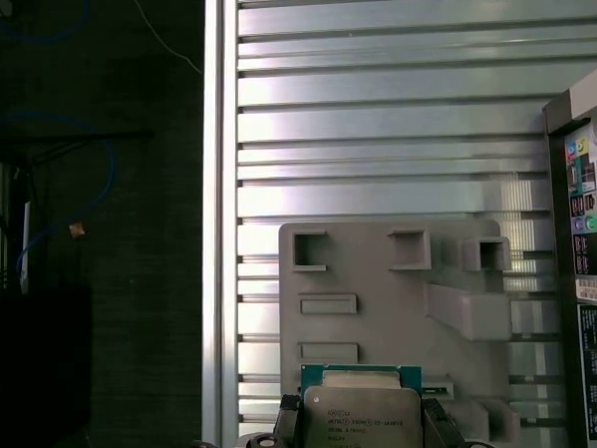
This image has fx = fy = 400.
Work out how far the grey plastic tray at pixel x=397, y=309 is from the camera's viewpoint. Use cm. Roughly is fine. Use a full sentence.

The image puts the grey plastic tray at pixel x=397, y=309 at a depth of 39cm.

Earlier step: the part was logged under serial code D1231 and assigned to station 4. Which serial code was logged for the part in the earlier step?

D1231

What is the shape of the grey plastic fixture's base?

Roughly rectangular, with rounded corners.

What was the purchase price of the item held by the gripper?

The photo cannot show this.

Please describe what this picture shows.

A gripper holds a computer processor above a grey plastic fixture on a ribbed metal surface, with a dark floor to the left and part of a labelled panel to the right.

